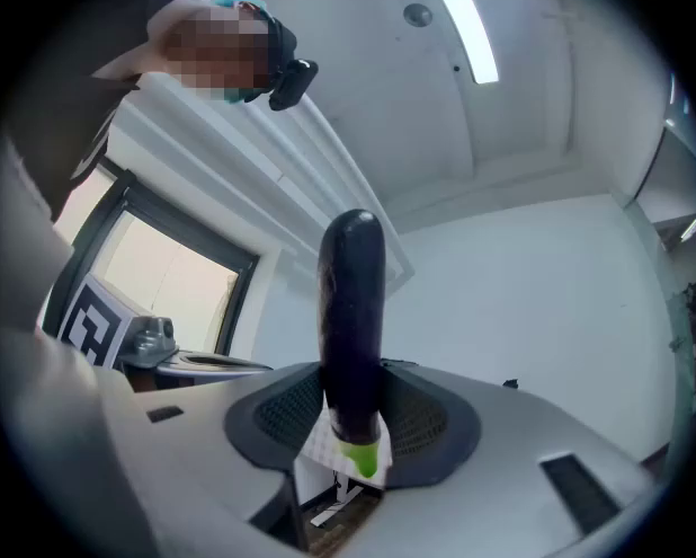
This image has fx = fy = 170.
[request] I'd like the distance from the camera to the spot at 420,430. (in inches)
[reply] 2.4 in
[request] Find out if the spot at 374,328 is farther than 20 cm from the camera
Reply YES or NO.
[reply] NO
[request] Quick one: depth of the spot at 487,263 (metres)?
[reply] 1.155 m
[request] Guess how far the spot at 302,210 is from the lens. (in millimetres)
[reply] 932 mm
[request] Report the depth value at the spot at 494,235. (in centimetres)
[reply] 119.5 cm
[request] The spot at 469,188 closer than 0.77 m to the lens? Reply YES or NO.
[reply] NO
